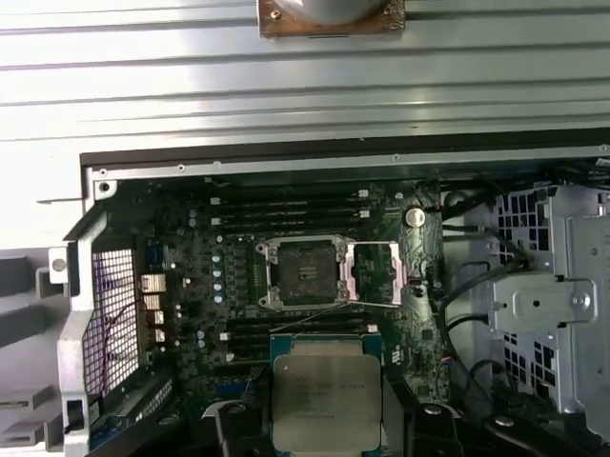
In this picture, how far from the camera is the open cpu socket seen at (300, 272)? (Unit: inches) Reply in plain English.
Looking through the camera, the open cpu socket seen at (300, 272) is about 15.3 inches away.
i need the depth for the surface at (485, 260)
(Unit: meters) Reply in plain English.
Looking through the camera, the surface at (485, 260) is about 0.407 meters away.
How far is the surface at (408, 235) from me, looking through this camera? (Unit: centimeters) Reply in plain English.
The distance between the lens and the surface at (408, 235) is 39.3 centimeters.
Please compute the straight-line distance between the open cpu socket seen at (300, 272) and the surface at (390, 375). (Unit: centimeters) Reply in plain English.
The actual distance between the open cpu socket seen at (300, 272) and the surface at (390, 375) is close to 24.8 centimeters.
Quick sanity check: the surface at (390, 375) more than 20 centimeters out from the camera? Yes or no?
No
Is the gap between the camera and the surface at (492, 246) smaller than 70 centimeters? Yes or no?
Yes
